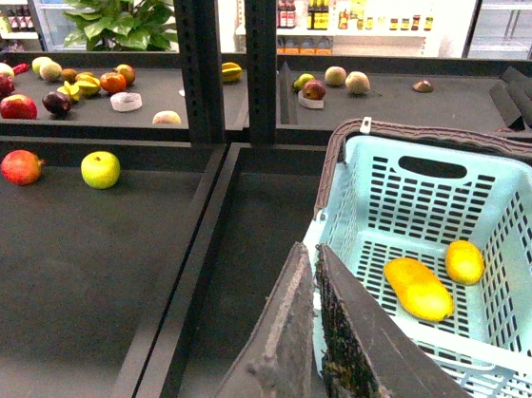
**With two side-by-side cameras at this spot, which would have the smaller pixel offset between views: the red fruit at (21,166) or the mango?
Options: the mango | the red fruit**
the red fruit

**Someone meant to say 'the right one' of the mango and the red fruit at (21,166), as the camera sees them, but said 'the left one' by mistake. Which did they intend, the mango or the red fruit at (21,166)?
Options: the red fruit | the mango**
the mango

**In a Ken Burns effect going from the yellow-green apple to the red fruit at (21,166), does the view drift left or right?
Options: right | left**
left

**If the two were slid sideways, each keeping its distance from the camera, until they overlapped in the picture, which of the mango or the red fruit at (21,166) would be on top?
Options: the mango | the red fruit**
the mango

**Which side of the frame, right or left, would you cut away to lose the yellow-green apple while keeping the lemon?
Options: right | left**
left

